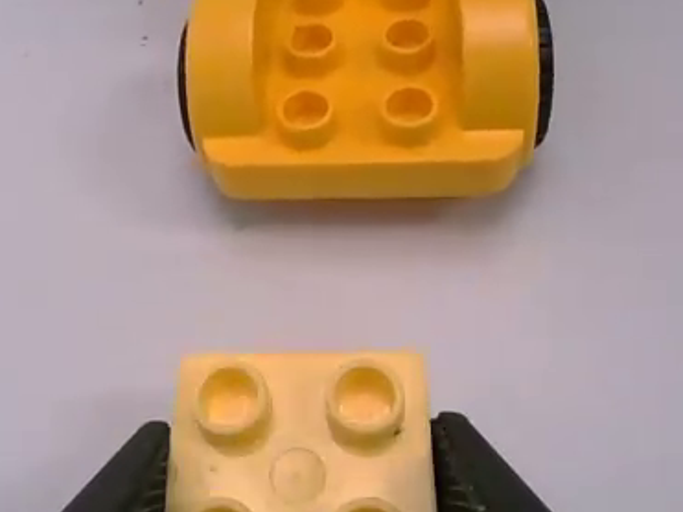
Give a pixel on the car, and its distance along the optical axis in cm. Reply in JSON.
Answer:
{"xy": [367, 170], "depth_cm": 11.3}

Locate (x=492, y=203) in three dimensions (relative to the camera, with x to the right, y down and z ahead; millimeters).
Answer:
(26, -9, 128)

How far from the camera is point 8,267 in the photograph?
12.8 centimetres

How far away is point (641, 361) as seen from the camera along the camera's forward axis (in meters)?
0.111

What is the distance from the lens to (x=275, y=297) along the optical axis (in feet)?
0.396

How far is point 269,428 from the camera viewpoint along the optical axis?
3.47 inches

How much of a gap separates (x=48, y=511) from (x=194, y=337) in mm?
33

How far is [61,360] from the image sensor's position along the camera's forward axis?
0.117 m

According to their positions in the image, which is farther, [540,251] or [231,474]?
[540,251]

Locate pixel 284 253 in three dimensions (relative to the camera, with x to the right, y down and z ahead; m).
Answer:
(-0.010, -0.001, 0.125)

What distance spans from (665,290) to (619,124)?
1.37 inches

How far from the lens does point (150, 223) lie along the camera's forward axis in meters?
0.130

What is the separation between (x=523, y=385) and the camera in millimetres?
110

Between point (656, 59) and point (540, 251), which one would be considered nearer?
point (540, 251)

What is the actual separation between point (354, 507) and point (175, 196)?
7.3cm

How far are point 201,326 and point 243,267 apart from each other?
0.50 inches

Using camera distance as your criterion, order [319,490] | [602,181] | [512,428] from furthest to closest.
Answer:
[602,181] > [512,428] > [319,490]

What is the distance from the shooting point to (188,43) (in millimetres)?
112
